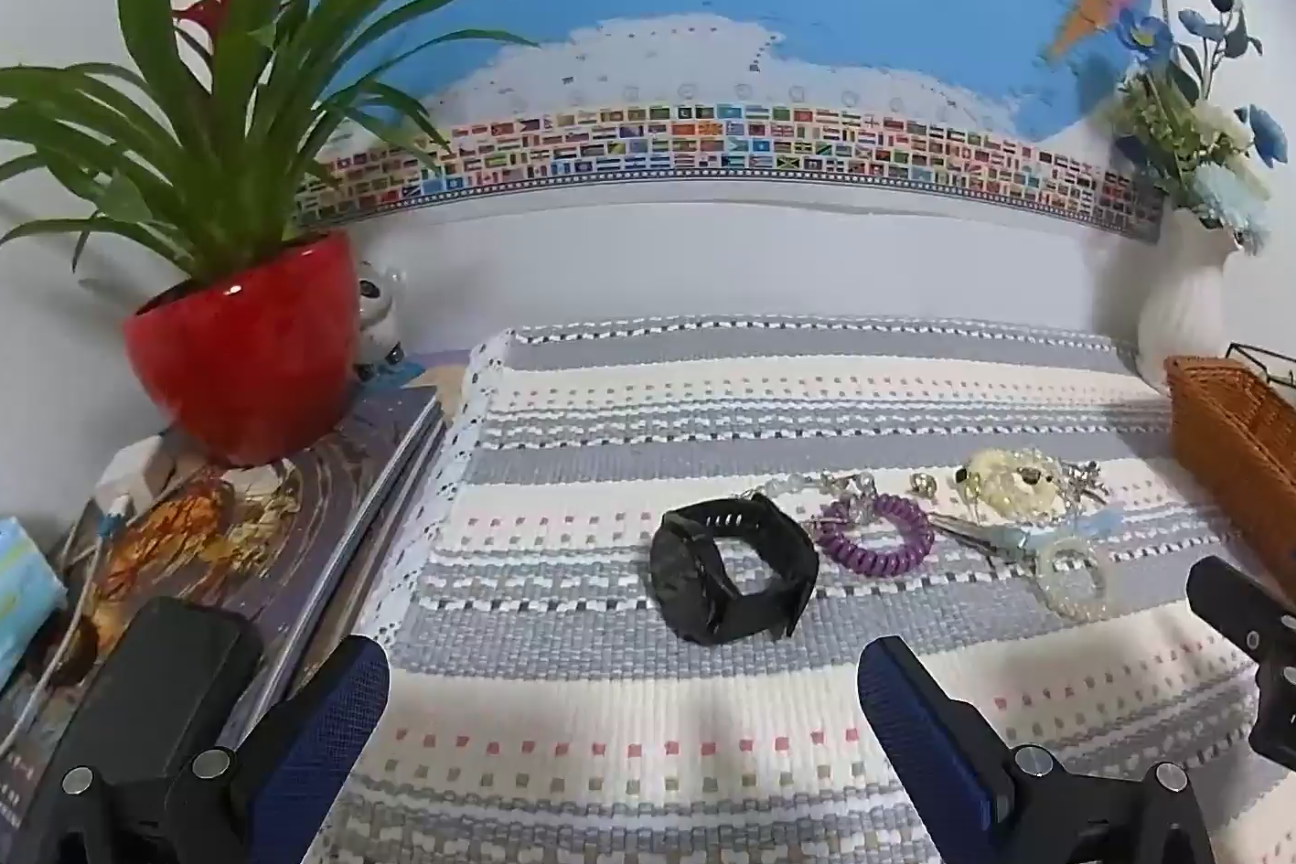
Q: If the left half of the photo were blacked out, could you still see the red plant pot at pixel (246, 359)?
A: no
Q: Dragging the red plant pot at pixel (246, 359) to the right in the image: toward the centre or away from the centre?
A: toward the centre
